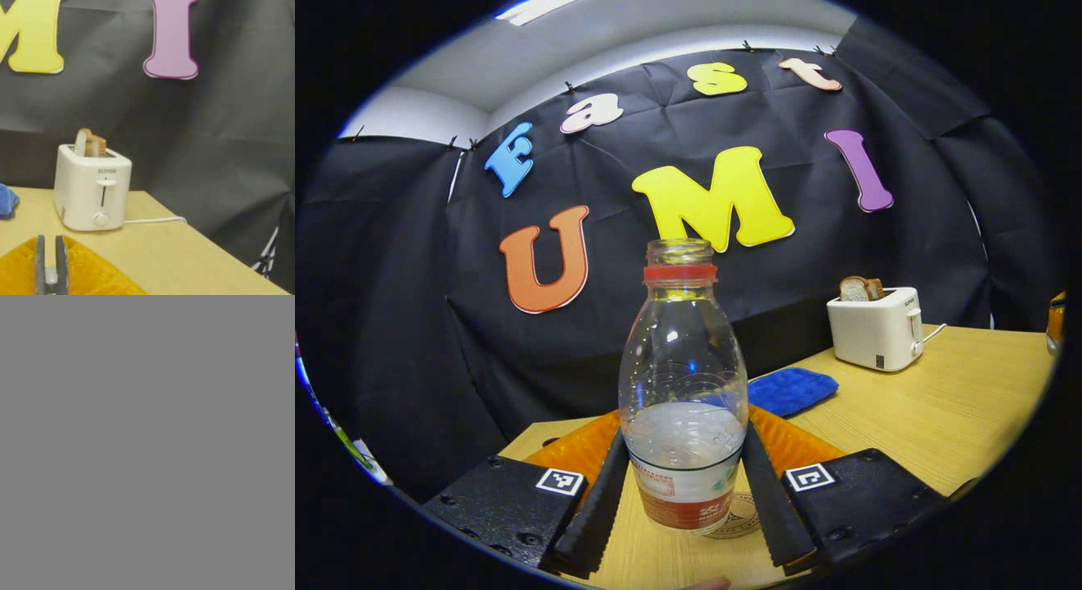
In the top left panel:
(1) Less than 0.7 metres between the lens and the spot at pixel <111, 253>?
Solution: Yes
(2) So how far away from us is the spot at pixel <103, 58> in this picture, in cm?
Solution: 66.4 centimetres
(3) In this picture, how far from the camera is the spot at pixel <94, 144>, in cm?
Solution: 57.2 centimetres
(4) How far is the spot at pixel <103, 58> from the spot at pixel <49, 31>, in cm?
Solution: 17.1 centimetres
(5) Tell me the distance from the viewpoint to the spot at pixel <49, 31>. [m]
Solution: 0.632 metres
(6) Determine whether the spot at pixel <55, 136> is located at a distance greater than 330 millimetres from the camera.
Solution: Yes
